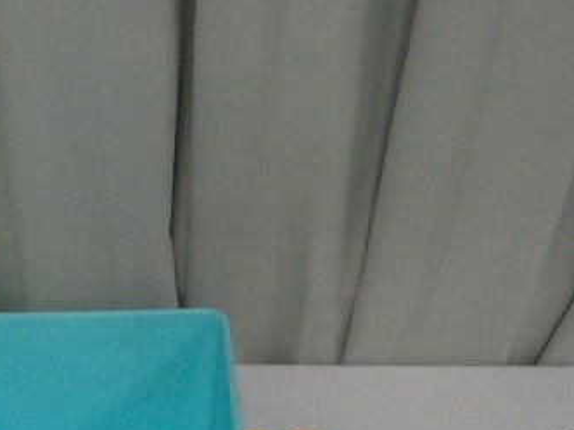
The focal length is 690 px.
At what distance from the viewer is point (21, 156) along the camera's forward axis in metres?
0.417

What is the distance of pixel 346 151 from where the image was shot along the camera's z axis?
45.5cm

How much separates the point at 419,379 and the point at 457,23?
0.858 feet

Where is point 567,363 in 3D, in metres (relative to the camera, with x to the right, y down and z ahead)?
(0.222, 0.119, 0.567)

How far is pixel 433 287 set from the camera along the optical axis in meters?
0.507

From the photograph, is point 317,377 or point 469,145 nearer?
point 469,145

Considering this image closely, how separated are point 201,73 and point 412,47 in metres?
0.122

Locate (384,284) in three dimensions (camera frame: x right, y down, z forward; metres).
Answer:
(0.069, 0.050, 0.502)

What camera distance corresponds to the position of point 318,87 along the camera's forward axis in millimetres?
428

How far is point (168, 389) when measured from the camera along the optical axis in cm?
41.8

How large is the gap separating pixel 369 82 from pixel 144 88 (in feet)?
0.455

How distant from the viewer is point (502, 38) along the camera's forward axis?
1.373ft

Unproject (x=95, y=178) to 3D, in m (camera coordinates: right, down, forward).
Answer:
(-0.119, -0.023, 0.427)

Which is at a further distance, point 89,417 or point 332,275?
point 332,275

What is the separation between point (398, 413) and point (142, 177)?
247 millimetres

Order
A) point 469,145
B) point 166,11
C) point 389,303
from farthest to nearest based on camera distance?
point 389,303
point 469,145
point 166,11

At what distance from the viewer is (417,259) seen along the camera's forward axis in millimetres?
492

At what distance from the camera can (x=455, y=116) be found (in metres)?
0.439

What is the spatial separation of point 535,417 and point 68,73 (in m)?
0.394

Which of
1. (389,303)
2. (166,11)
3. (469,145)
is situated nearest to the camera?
(166,11)

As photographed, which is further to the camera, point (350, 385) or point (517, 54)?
point (350, 385)

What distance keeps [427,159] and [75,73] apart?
0.221 meters

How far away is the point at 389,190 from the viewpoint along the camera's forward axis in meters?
0.464
